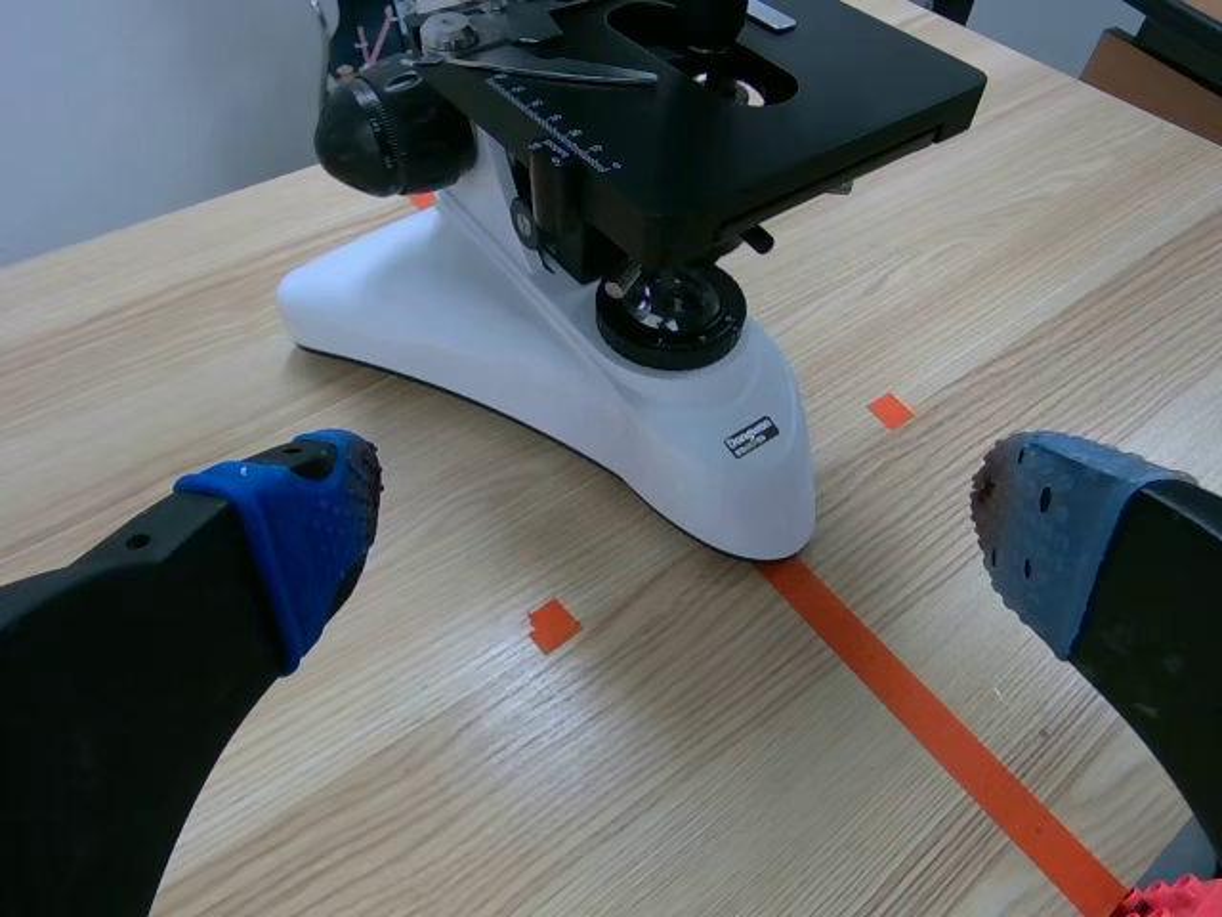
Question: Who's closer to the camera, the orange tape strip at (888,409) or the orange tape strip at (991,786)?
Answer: orange tape strip at (991,786)

